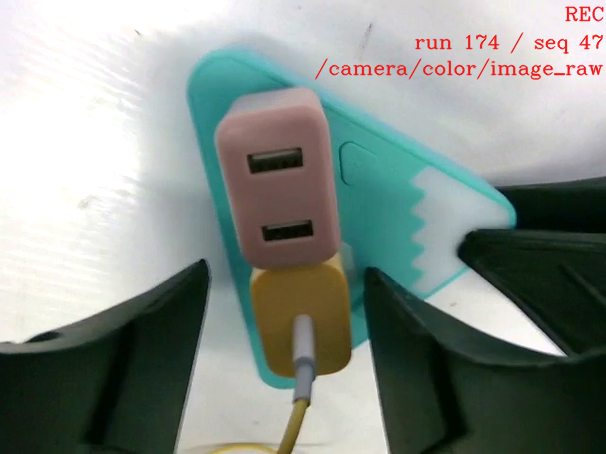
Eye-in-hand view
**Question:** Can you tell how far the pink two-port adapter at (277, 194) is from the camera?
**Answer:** 0.102 m

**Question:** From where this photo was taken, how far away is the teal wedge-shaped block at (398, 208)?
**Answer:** 0.139 m

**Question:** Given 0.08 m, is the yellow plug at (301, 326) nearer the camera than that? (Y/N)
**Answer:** N

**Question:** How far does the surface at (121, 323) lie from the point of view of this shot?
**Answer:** 0.085 m

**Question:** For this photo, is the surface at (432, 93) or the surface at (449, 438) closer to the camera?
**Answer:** the surface at (449, 438)

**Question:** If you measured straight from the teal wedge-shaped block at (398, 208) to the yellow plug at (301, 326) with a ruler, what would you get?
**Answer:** 0.058 m

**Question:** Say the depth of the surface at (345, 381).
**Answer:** 0.231 m

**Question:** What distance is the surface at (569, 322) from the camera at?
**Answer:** 0.141 m

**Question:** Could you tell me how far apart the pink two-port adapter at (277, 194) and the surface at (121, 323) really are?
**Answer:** 0.050 m

